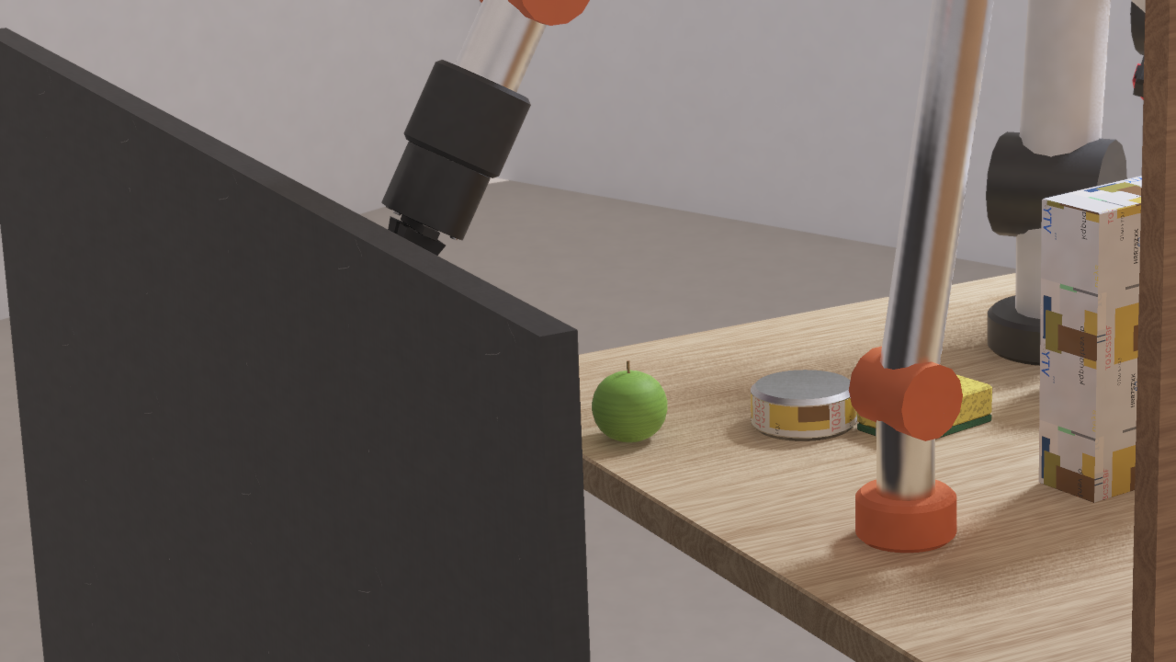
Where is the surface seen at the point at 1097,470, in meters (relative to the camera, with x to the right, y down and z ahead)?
(0.374, 0.102, 2.045)

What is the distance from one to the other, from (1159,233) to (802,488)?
66.4 cm

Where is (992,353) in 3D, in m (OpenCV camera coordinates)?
(0.351, 0.020, 2.412)

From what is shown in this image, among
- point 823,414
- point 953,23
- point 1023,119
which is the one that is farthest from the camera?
point 1023,119

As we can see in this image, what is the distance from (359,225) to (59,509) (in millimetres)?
734

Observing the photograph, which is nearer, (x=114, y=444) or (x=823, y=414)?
(x=114, y=444)

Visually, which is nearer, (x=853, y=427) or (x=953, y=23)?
(x=953, y=23)

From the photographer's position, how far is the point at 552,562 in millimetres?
1348

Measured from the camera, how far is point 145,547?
1974 mm

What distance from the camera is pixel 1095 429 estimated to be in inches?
80.11

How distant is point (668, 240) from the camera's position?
6.49m

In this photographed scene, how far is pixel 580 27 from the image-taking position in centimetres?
683.2

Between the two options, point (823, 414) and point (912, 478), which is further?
point (823, 414)

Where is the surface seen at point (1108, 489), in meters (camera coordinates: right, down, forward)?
(0.385, 0.117, 2.057)

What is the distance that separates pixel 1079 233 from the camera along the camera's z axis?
200.9 cm

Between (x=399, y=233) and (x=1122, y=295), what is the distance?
23.49 inches

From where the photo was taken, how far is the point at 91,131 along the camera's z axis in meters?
1.93

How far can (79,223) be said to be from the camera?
199.0 cm

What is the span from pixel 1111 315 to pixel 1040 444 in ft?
0.41

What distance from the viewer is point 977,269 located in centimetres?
615.4

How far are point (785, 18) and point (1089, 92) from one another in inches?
161.50

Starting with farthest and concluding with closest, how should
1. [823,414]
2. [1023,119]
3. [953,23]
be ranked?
[1023,119] → [823,414] → [953,23]

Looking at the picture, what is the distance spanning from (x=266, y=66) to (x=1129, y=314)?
4.68m
